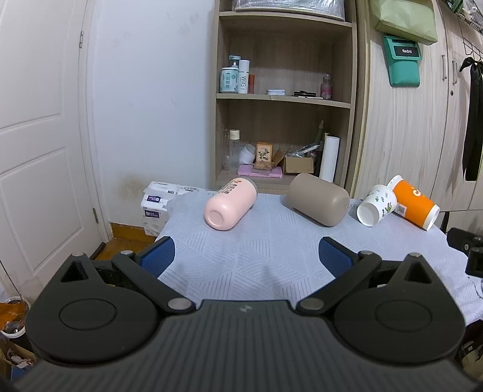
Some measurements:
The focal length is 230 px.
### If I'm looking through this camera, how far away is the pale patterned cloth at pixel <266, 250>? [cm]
Maybe 33.0 centimeters.

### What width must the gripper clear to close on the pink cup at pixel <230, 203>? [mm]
That'd be about 62 millimeters.

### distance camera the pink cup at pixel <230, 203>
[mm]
361 millimeters.

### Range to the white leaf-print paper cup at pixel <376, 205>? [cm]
It's 37.4 centimeters away.

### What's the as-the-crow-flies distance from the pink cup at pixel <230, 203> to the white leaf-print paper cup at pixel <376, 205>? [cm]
It comes to 27.3 centimeters.

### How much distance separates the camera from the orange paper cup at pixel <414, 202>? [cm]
Maybe 38.6 centimeters.

